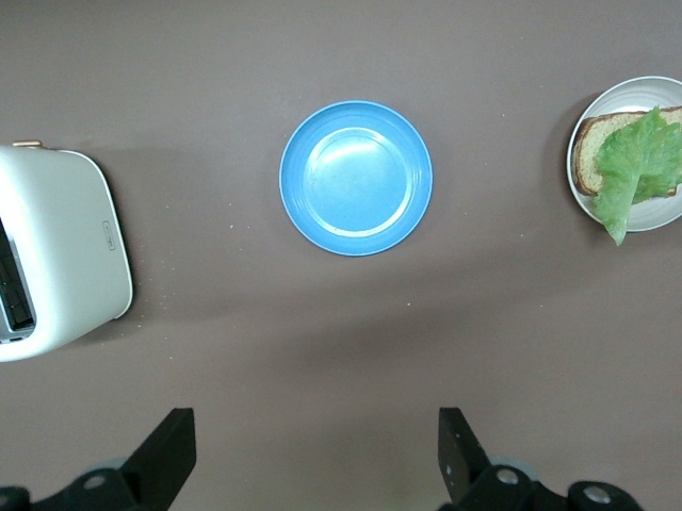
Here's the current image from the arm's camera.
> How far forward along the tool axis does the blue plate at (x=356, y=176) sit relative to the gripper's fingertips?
40.3cm
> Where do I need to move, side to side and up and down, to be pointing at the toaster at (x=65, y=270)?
28.7cm to the left; 2.7cm up
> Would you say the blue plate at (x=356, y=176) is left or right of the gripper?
Right
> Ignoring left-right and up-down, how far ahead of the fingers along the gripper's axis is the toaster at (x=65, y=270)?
27.4cm
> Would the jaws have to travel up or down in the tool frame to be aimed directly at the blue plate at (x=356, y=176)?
Up
